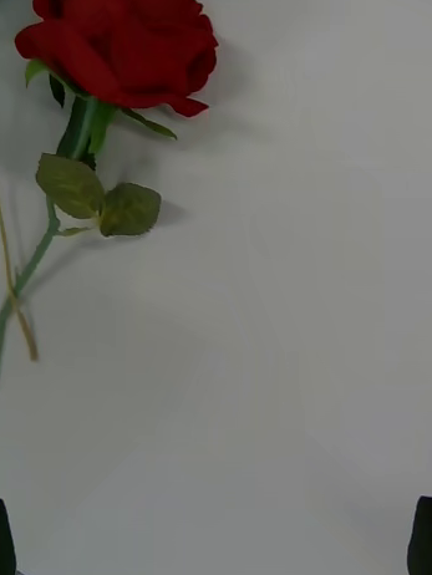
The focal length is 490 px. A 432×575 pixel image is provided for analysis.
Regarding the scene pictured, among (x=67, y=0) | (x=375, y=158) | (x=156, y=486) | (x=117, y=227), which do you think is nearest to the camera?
(x=67, y=0)

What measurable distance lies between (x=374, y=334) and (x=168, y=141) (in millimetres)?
151

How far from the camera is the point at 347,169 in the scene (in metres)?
0.240

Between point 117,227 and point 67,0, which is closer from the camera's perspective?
point 67,0

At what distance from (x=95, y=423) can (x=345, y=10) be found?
0.294 m

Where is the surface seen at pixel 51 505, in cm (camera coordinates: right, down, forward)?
(-13.1, 17.4, 38.7)

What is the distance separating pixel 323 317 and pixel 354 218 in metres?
0.056

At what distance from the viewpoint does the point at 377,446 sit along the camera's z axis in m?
0.277

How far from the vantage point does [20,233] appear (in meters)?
0.320

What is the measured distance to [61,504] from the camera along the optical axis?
15.07 inches

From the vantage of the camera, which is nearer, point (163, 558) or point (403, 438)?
point (403, 438)

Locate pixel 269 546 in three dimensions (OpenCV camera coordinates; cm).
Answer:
(3.5, 16.9, 32.4)

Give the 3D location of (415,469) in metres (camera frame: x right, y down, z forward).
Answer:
(0.109, 0.100, 0.274)

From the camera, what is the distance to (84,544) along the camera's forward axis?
15.26 inches

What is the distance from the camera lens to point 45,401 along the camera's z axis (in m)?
0.356

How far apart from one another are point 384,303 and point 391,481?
0.106 m

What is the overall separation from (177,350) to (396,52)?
0.198 meters

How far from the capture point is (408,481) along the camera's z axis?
27.7 centimetres

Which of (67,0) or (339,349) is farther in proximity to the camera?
(339,349)

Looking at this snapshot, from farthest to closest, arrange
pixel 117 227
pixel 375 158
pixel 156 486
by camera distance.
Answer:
pixel 156 486 > pixel 117 227 > pixel 375 158

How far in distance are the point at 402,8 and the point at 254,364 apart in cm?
19.4

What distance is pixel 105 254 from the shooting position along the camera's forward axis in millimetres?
302

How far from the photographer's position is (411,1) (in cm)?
21.1
